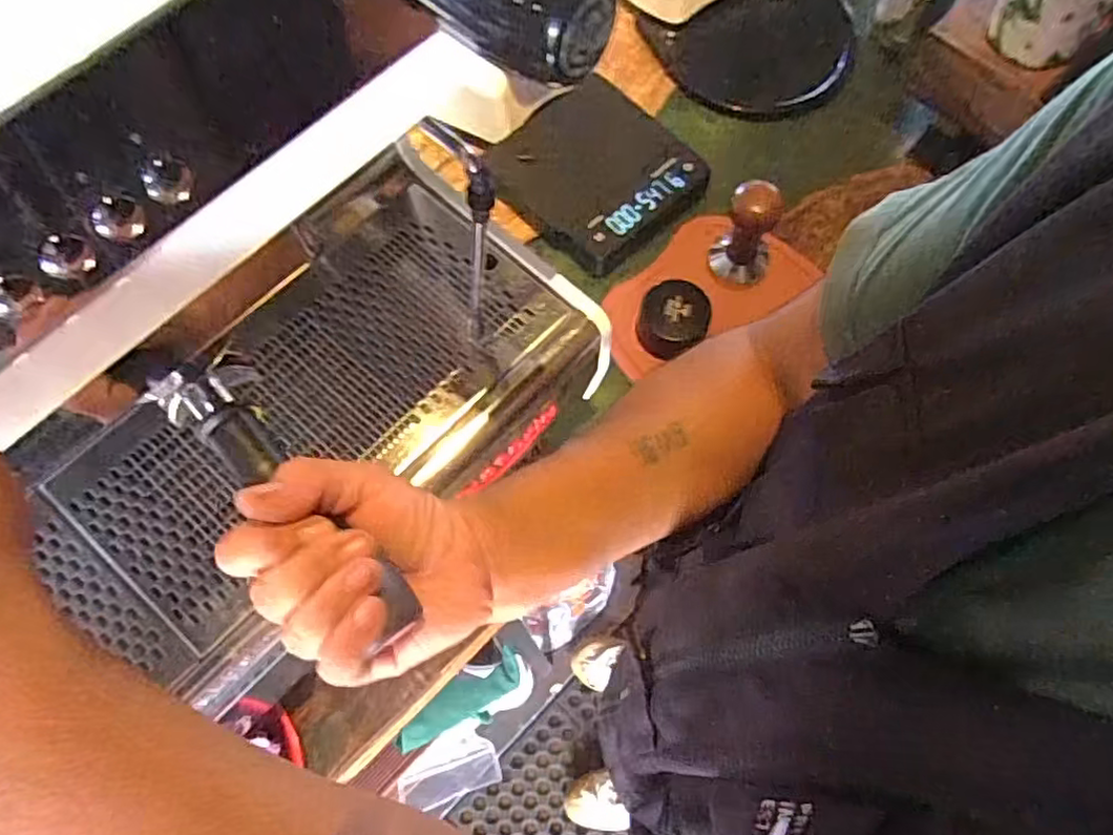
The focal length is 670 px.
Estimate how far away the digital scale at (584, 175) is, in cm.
64.6
